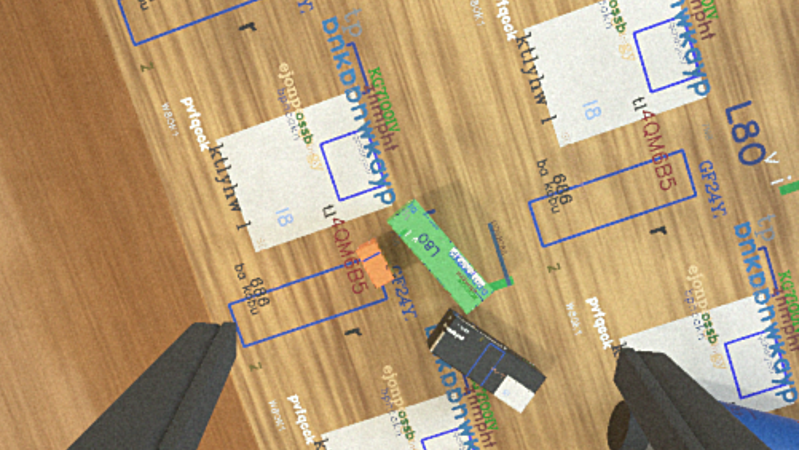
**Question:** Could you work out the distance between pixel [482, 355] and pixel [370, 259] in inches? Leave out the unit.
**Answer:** 3.4

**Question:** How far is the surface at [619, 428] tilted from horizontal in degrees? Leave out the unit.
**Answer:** 89

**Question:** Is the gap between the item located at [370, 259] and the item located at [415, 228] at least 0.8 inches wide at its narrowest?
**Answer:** No.

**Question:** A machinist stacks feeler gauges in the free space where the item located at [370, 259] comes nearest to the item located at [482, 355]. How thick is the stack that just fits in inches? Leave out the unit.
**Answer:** 1.6

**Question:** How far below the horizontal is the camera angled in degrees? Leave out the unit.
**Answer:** 88

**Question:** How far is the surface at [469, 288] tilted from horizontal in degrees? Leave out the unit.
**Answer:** 0

